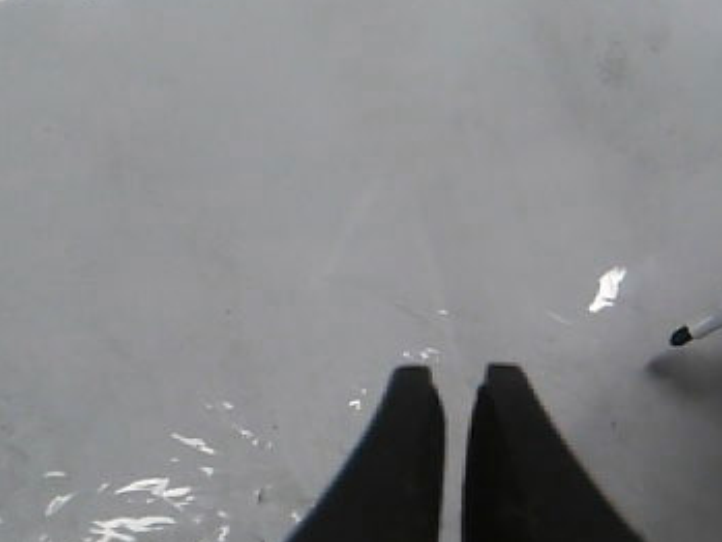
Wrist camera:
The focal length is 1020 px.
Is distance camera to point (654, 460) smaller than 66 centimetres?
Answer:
yep
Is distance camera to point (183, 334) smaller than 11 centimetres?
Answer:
nope
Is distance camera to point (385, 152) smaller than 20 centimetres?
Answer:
nope
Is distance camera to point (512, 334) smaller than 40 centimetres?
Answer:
yep
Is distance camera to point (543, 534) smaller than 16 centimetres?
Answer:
yep
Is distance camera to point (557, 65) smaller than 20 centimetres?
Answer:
nope
